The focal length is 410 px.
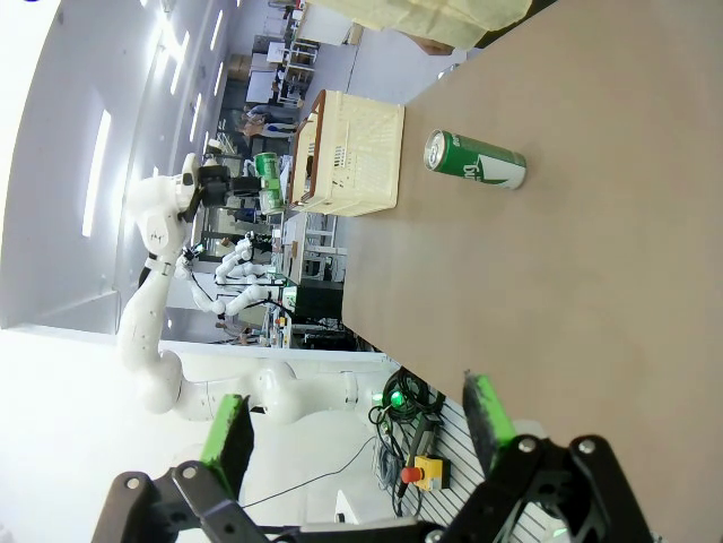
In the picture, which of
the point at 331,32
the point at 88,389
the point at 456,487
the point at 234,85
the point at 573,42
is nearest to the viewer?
the point at 573,42

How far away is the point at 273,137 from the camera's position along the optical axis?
5502 mm

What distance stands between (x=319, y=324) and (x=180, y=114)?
11.295ft

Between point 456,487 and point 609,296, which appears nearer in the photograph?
point 609,296

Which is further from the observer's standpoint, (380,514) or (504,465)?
(380,514)

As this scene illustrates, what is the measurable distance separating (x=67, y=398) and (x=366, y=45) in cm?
438.2

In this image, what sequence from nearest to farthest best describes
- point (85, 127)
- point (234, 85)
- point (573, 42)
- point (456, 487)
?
point (573, 42), point (456, 487), point (85, 127), point (234, 85)

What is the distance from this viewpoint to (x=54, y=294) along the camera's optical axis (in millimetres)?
2458

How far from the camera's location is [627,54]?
1.067 feet

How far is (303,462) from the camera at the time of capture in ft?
5.033

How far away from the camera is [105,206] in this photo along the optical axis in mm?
3359

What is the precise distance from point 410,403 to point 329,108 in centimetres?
75.0

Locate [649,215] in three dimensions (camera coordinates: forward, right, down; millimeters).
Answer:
(319, 281, -63)

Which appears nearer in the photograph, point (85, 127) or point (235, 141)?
point (85, 127)

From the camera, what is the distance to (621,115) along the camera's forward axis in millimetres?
345

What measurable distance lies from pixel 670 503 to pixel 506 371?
0.294 meters

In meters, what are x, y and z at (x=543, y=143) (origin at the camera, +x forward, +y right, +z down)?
(0.471, 0.240, -0.179)

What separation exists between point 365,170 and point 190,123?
5.023m

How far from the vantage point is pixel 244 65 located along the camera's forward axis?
17.270 ft

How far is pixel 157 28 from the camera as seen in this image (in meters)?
3.416

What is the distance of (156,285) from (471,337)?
0.718m

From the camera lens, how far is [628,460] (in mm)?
306

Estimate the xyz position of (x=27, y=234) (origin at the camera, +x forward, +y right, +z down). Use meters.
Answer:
(1.953, -2.151, -0.291)
